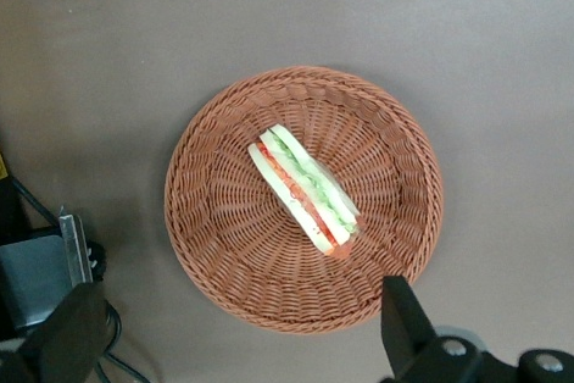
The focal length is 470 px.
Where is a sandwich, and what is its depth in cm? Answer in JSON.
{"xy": [304, 189], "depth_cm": 45.4}
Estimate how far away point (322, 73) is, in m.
0.47
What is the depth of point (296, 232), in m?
0.55
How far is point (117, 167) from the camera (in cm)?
54.6
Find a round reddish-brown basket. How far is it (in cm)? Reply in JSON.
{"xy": [221, 240], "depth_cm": 54.6}
